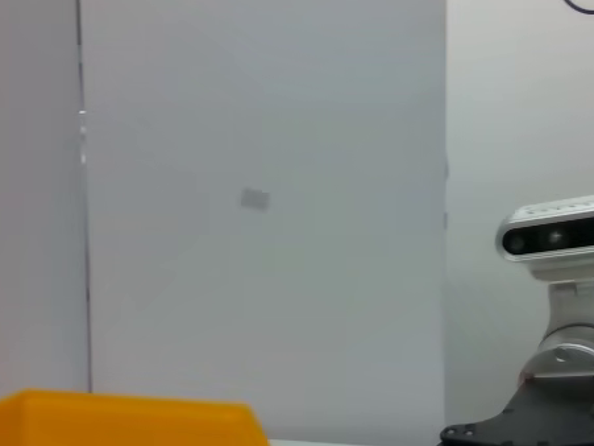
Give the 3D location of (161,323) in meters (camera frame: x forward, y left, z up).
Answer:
(0.915, 0.156, -0.116)

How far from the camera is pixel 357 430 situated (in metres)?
0.88

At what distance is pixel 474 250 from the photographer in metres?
2.01

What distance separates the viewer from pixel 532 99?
1.96 m

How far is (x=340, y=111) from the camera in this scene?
2.862 ft

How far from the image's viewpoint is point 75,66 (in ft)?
2.96

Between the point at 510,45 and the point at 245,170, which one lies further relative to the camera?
the point at 510,45

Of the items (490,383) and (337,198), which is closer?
(337,198)

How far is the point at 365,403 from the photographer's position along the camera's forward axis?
2.889 feet

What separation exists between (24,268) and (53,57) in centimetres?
23.0

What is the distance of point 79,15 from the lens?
0.91m

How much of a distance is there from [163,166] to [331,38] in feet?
0.76

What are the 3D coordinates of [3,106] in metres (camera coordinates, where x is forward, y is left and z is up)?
(0.756, 0.278, 0.110)

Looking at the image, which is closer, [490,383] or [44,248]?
[44,248]

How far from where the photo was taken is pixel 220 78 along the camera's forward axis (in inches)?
35.07

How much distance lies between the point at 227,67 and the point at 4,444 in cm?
48.0

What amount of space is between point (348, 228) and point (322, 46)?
0.646 ft

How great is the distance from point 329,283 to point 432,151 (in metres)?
0.18

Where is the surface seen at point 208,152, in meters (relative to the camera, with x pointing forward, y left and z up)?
(0.896, 0.099, 0.079)

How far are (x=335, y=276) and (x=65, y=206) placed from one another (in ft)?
1.01

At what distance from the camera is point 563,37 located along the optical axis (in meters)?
1.94
